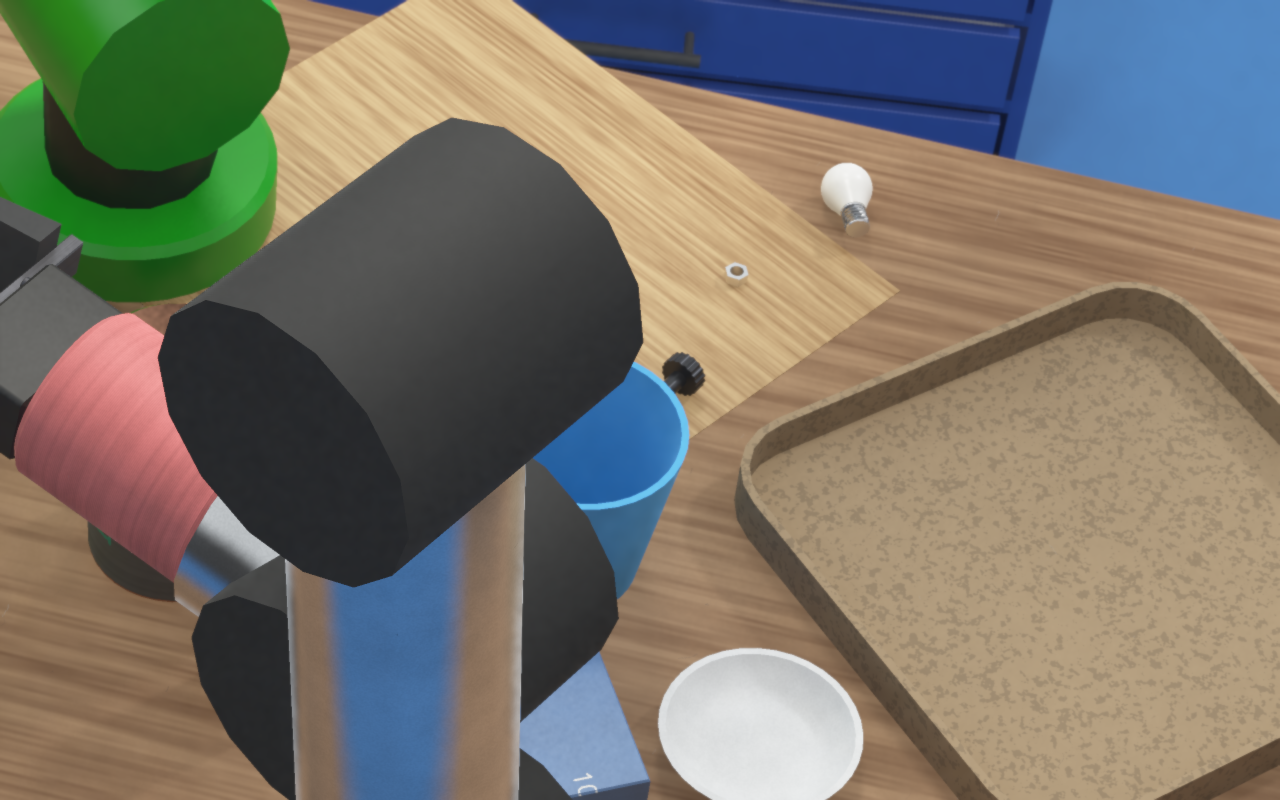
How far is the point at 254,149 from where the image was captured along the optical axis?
1.68 metres

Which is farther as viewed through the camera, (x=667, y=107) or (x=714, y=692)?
(x=667, y=107)

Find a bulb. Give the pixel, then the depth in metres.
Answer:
(848, 196), 1.718 metres

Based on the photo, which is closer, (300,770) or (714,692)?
(300,770)

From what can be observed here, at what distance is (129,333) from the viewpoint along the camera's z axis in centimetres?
125.6

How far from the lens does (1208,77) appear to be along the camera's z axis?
3236mm

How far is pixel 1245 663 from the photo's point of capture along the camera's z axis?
1573 millimetres

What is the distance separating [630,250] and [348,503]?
0.66 m

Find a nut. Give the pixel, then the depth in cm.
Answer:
[736, 270], 170.1 cm

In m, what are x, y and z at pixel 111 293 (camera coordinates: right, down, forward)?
(-0.234, -0.047, 1.643)

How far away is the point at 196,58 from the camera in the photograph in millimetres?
1568

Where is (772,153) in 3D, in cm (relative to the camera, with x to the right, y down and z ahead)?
(6.3, -11.7, 175.9)

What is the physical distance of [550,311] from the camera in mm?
1074

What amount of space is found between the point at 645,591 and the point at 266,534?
485 mm

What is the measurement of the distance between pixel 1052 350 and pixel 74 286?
55.5cm

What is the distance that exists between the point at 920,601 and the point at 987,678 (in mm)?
47

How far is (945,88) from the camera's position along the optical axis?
9.866 feet

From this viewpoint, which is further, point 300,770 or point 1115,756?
point 1115,756

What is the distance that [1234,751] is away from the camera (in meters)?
1.51
